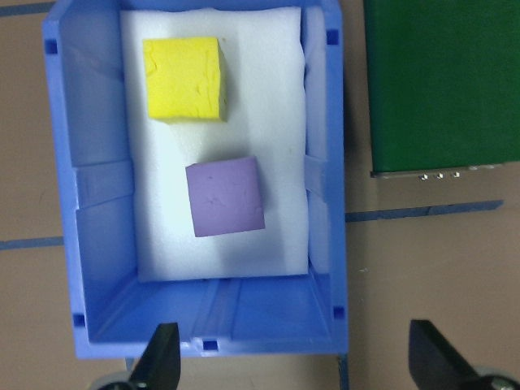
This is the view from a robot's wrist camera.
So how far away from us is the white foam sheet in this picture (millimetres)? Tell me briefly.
I'd say 354 mm.

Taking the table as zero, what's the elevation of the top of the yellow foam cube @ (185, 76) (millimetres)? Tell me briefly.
It reaches 94 mm.

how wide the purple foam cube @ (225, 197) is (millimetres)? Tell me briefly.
Roughly 58 mm.

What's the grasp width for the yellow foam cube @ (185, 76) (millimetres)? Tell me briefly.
61 mm wide.

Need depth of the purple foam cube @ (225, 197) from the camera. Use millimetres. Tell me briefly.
I'd say 312 mm.

